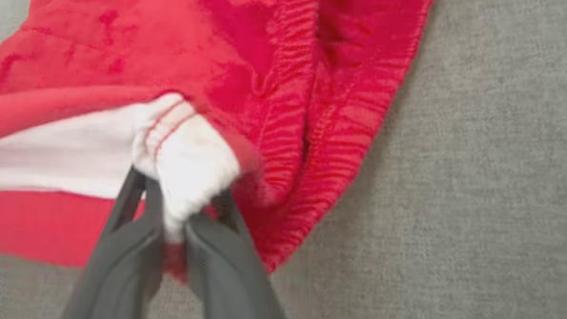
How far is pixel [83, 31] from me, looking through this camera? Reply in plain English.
The range from the camera to pixel [83, 31] is 24.4 centimeters.
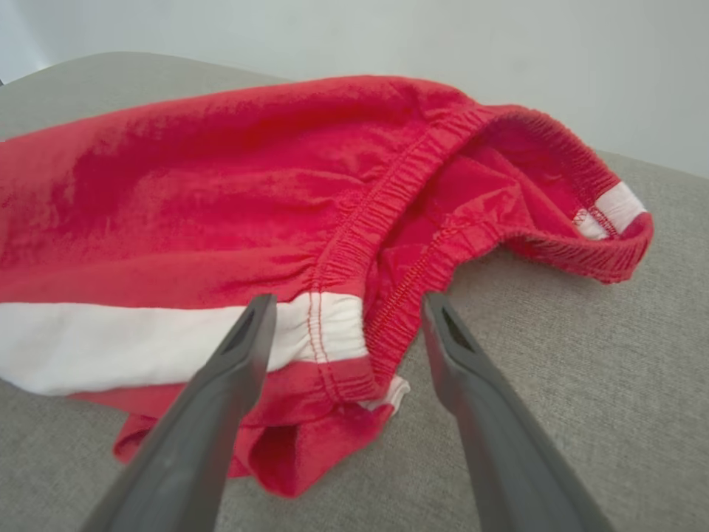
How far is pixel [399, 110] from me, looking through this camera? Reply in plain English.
The range from the camera to pixel [399, 110] is 17.1 centimeters.
